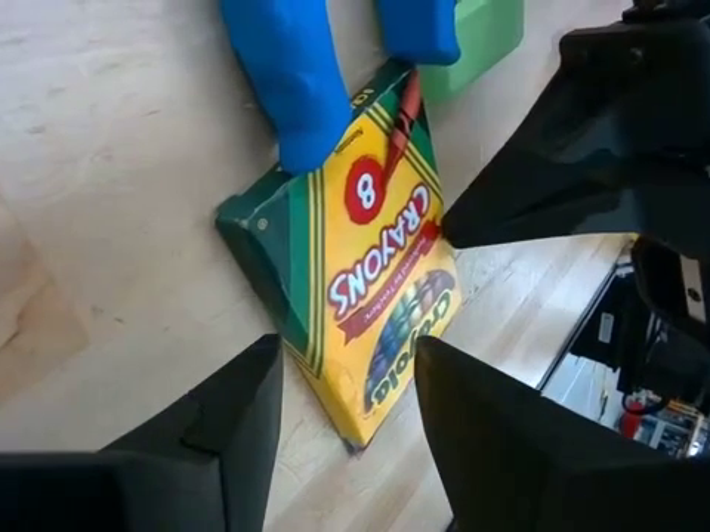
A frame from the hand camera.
Swiping the green eraser block at [494, 37] away from the gripper: left or right, from the camera's view?
a: left
b: right
Answer:
b: right
Gripper's leading side when heading for the green eraser block at [494, 37], camera view: right or left?
a: right
b: left
Answer:
a: right
